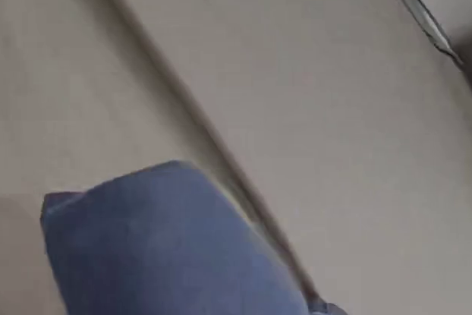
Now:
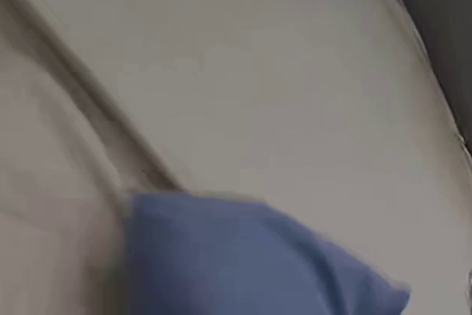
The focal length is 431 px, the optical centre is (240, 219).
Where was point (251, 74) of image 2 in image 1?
[347, 178]
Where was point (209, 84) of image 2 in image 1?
[319, 189]
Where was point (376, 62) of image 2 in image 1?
[443, 154]
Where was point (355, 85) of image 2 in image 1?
[424, 179]
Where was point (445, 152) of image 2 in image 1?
out of view
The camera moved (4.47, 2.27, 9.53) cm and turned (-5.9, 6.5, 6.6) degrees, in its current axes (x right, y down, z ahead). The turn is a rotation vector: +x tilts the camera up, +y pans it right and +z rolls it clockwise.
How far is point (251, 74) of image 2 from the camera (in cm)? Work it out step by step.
Same point in image 1: (347, 178)
Lens distortion: too large to triangulate
Depth ≈ 34.9 cm
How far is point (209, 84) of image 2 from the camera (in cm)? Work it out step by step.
Same point in image 1: (319, 189)
Lens distortion: small
Corrected for the turn = (319, 189) rotated by (5.9, -6.5, -6.6) degrees = (264, 139)
Parallax in x = 264 − 209 = 55 px
Pixels from centre = 264 − 240 = 24 px
Depth = (focal length × move right − pixels from centre × move ahead) / parallax = (431 × 4.47 − 24 × 9.53) / 55 = (1926.57 − 228.72) / 55 = 1697.85 / 55 = 30.9 cm
